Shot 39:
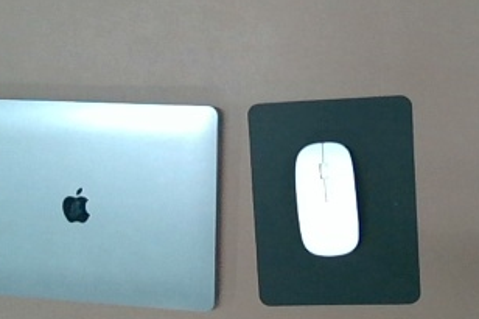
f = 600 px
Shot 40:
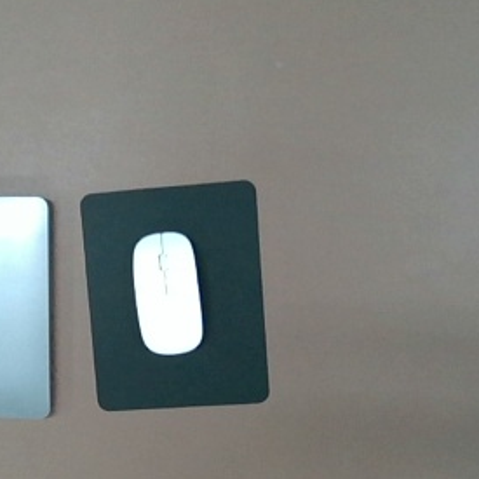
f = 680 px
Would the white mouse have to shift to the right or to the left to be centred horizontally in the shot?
right
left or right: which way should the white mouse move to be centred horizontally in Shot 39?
left
